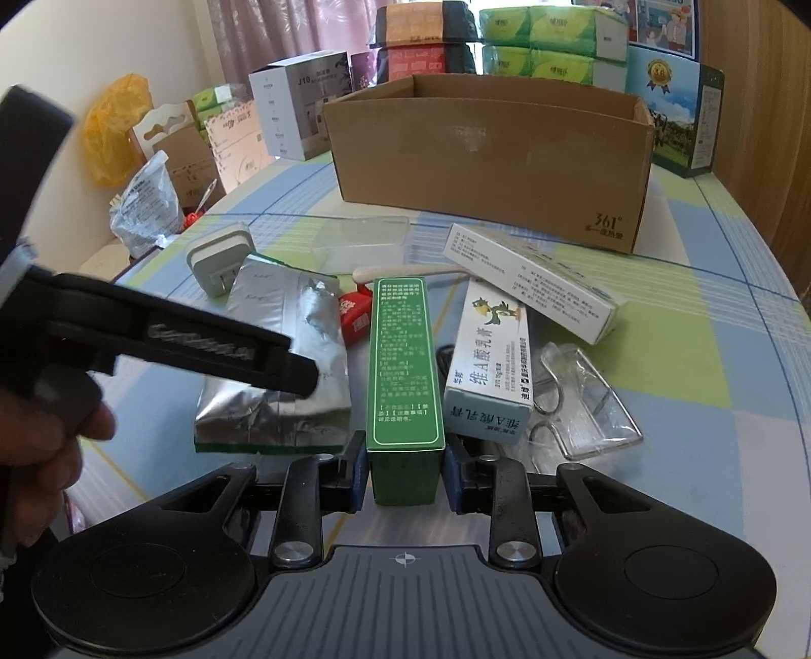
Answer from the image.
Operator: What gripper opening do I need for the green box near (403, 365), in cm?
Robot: That'd be about 2.6 cm.
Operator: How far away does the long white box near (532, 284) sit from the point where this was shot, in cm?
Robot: I'd estimate 22.1 cm.
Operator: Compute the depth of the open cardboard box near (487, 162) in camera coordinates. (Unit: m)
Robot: Around 0.312 m.
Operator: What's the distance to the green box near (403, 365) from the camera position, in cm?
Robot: It's 14.5 cm away.
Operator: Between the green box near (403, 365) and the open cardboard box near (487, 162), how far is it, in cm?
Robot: Estimated: 25.5 cm.
